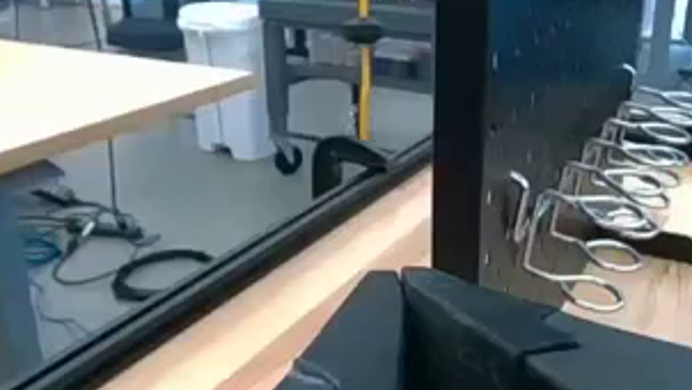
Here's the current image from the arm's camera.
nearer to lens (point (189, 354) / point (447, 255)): point (447, 255)
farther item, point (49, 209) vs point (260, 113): point (260, 113)
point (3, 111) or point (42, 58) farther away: point (42, 58)
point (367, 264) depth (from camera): 52.9 centimeters
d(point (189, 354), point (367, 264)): 15.0 centimeters
